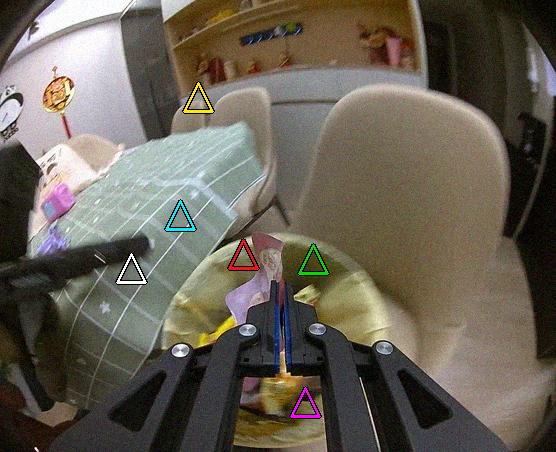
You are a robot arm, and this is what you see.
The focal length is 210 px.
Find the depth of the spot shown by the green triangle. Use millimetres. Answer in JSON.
{"estimate_mm": 243}

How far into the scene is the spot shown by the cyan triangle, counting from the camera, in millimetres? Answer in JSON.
{"estimate_mm": 268}

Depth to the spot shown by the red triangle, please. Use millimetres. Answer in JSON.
{"estimate_mm": 256}

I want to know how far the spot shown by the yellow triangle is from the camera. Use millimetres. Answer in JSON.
{"estimate_mm": 1282}

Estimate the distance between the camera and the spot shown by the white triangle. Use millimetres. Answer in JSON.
{"estimate_mm": 210}

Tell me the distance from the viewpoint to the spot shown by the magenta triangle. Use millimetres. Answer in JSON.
{"estimate_mm": 155}

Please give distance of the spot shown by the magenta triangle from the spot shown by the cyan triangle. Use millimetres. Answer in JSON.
{"estimate_mm": 265}

